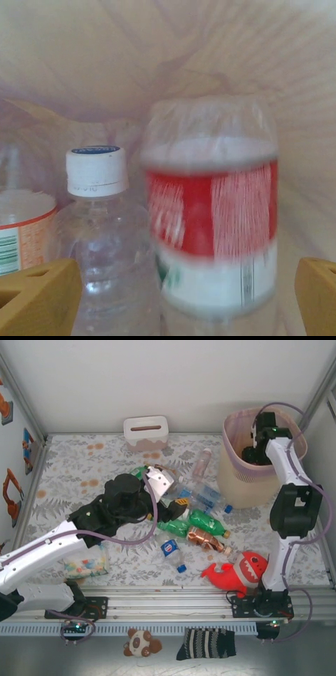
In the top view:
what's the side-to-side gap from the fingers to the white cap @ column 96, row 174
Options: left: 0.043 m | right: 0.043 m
left: 0.043 m
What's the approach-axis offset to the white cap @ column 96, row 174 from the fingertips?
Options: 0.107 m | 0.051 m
0.051 m
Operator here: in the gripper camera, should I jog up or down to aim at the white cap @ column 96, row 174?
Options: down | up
up
